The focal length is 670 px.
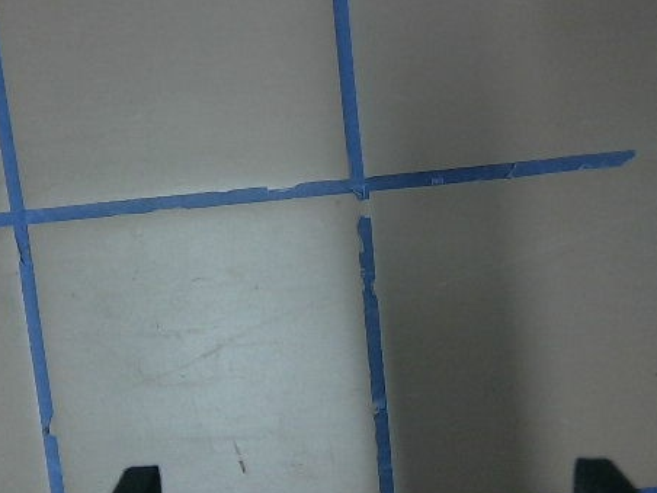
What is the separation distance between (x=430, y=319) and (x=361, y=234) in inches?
3.05

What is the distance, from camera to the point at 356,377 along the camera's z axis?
48.5cm

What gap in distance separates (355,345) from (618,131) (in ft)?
0.759

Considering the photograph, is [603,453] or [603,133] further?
[603,453]

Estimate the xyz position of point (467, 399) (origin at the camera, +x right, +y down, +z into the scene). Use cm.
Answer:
(9.9, 10.9, 48.6)

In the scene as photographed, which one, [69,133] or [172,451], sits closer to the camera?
[69,133]

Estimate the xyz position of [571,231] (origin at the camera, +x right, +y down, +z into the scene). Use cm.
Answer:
(16.7, -1.0, 46.8)

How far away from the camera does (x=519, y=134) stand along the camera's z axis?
46.0cm

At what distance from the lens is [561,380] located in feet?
1.584

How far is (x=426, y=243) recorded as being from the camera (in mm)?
471

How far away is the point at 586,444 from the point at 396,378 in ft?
0.472

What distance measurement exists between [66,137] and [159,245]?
0.323 feet

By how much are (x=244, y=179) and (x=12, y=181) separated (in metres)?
0.165

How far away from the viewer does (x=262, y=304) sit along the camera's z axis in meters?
0.479

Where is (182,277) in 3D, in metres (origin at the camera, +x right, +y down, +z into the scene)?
(-0.104, 0.022, 0.476)

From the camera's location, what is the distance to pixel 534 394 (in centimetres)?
48.5

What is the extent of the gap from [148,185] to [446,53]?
0.223 m

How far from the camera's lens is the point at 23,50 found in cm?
45.6

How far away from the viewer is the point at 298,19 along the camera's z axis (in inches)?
17.76

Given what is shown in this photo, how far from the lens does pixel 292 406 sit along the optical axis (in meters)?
0.488

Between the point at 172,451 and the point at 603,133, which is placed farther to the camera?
the point at 172,451
